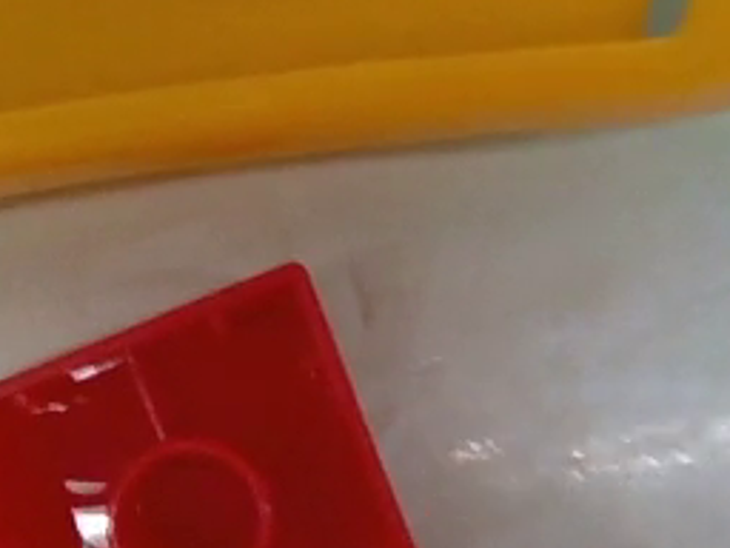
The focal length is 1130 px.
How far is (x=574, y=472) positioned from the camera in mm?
112

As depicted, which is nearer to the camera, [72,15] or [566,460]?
[72,15]

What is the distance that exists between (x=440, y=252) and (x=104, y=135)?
0.044m

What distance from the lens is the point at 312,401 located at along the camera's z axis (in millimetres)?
86

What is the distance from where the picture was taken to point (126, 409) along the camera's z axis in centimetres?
8.4

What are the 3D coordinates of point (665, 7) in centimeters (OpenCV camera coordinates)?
(2.0, -1.7, 7.9)

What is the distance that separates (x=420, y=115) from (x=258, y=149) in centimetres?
1.2

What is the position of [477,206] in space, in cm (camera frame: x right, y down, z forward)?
(1.1, -0.6, 11.3)

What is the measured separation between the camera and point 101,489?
3.31 inches

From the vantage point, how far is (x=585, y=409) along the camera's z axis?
0.369ft

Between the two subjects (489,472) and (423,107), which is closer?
(423,107)

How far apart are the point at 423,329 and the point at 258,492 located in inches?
1.26

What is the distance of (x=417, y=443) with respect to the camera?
0.111 metres

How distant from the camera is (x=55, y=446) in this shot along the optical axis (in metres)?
0.084

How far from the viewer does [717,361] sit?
0.375ft

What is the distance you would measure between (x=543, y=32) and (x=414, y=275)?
0.124 feet

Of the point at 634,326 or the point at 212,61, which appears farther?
the point at 634,326

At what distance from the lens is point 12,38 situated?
0.071m

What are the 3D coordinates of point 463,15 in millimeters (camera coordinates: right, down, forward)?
(6, -16, 76)

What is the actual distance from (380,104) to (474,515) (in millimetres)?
48
